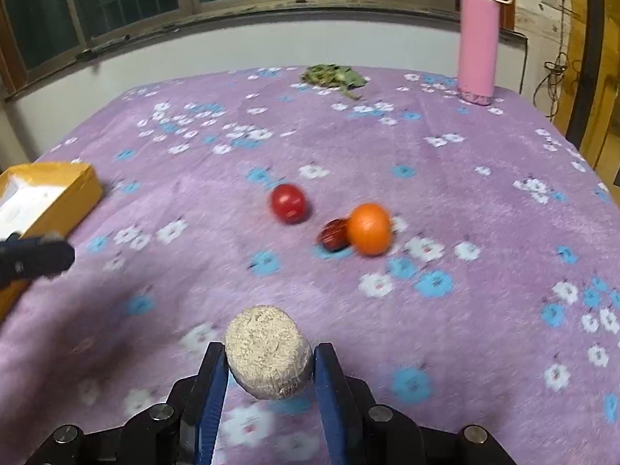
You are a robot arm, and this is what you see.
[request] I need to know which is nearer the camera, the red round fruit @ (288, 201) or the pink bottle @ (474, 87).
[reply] The red round fruit
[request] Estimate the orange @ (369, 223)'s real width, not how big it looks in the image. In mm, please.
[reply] 29 mm
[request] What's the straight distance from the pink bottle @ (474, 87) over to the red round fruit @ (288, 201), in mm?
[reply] 423 mm
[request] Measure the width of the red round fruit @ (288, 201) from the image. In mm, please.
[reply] 26 mm
